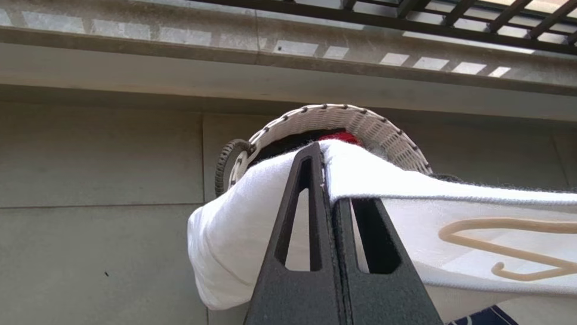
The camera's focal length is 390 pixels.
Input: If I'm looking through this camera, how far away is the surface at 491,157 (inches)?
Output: 50.2
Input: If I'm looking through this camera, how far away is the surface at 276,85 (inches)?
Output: 37.7
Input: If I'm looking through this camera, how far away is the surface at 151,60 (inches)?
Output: 32.6
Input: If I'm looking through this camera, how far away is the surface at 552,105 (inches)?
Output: 45.9
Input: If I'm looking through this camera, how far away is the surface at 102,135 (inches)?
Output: 38.5
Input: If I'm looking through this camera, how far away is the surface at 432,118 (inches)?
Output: 47.7
